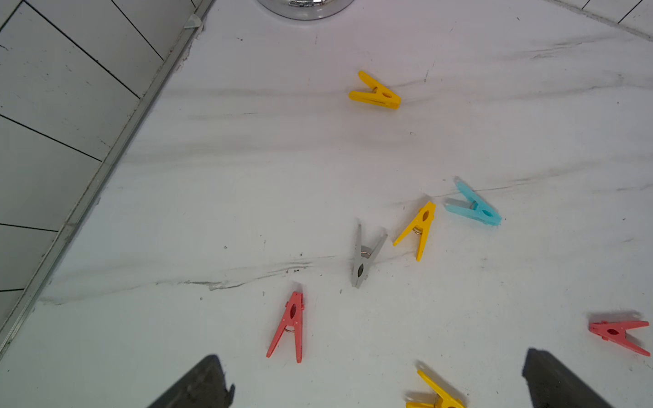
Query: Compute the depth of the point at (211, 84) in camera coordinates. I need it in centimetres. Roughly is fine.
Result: About 35 centimetres from the camera.
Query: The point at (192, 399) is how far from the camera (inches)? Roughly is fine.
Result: I'd estimate 3 inches.
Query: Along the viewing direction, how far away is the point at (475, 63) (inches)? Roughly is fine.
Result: That's 13 inches.
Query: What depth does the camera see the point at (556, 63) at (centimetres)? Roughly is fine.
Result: 33 centimetres or so.
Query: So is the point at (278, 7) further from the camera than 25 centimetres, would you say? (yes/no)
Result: Yes
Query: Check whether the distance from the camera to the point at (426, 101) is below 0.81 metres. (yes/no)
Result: Yes
